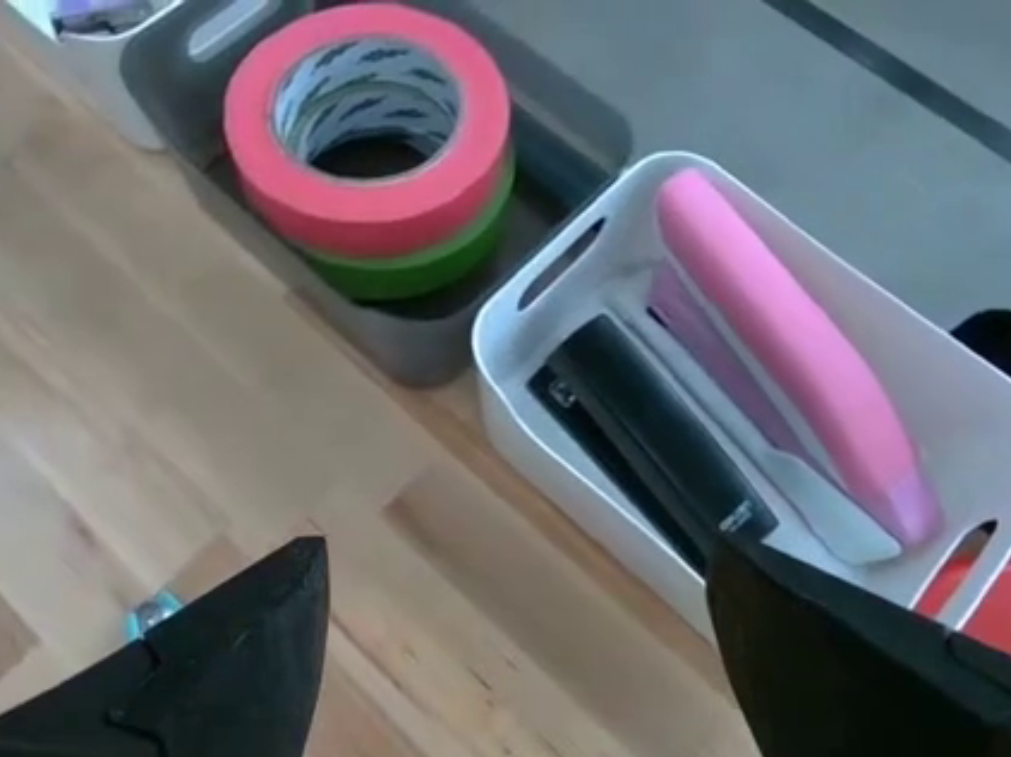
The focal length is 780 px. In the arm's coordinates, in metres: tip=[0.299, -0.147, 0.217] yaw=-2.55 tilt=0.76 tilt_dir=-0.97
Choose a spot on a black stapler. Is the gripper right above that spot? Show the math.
Black stapler: at (648, 432)
Spot straight below the gripper: (488, 692)
Gap right in the image ≈ 0.067 m
Gap up in the image ≈ 0.100 m
Image right, in the arm's axes = (cos(yaw), sin(yaw)) = (cos(-2.55), sin(-2.55)) = (-0.830, -0.558)
Image up, in the arm's axes = (-sin(yaw), cos(yaw)) = (0.558, -0.830)
Move = gap right × image right + gap up × image up = 0.067 × (-0.830, -0.558) + 0.100 × (0.558, -0.830) = (0.000, -0.120) m
New position = tip + move = (0.299, -0.147) + (0.000, -0.120) = (0.299, -0.267) m
Distance to move = √(0.000² + (-0.120)²) = 0.120 m
Lined up (within 0.02 m)? 0.120 ≥ 0.02, so no
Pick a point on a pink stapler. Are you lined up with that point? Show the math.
Pink stapler: at (791, 336)
Spot straight below the gripper: (488, 692)
Gap right in the image ≈ 0.118 m
Gap up in the image ≈ 0.125 m
Image right, in the arm's axes = (cos(yaw), sin(yaw)) = (cos(-2.55), sin(-2.55)) = (-0.830, -0.558)
Image up, in the arm's axes = (-sin(yaw), cos(yaw)) = (0.558, -0.830)
Move = gap right × image right + gap up × image up = 0.118 × (-0.830, -0.558) + 0.125 × (0.558, -0.830) = (-0.028, -0.170) m
New position = tip + move = (0.299, -0.147) + (-0.028, -0.170) = (0.271, -0.317) m
Distance to move = √((-0.028)² + (-0.170)²) = 0.172 m
Lined up (within 0.02 m)? 0.172 ≥ 0.02, so no
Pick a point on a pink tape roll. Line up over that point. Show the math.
Pink tape roll: at (367, 99)
Spot straight below the gripper: (488, 692)
Gap right in the image ≈ -0.054 m
Gap up in the image ≈ 0.262 m
Image right, in the arm's axes = (cos(yaw), sin(yaw)) = (cos(-2.55), sin(-2.55)) = (-0.830, -0.558)
Image up, in the arm's axes = (-sin(yaw), cos(yaw)) = (0.558, -0.830)
Move = gap right × image right + gap up × image up = -0.054 × (-0.830, -0.558) + 0.262 × (0.558, -0.830) = (0.191, -0.187) m
New position = tip + move = (0.299, -0.147) + (0.191, -0.187) = (0.490, -0.334) m
Distance to move = √(0.191² + (-0.187)²) = 0.267 m
Lined up before moving (within 0.02 m)? 0.267 ≥ 0.02, so no
